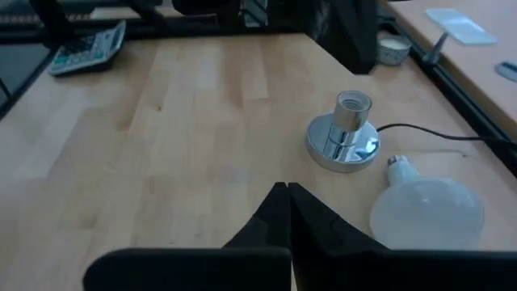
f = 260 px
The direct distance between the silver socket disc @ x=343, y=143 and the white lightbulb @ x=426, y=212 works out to 12.0 centimeters.
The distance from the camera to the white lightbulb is 29.6 centimeters.
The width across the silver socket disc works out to 9.6 centimeters.
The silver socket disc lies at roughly 33.7 centimeters from the camera.
